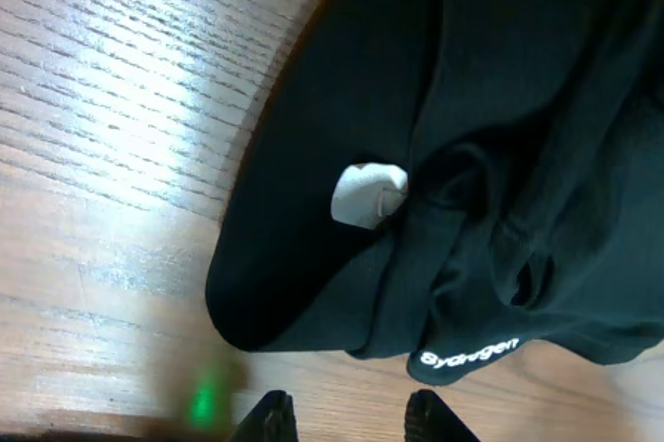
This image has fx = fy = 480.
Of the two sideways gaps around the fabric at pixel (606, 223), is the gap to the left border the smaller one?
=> No.
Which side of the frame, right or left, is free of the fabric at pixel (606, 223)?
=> Left.
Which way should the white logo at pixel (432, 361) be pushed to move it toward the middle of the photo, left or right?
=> Left.
